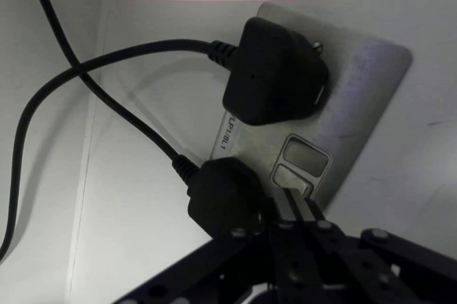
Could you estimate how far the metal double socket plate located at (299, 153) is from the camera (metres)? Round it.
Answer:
Maybe 0.18m.
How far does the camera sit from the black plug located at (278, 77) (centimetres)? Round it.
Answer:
Depth: 15cm.
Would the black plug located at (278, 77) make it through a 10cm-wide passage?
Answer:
yes
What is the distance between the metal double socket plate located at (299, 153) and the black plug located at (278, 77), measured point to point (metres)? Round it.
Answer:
That's roughly 0.05m.
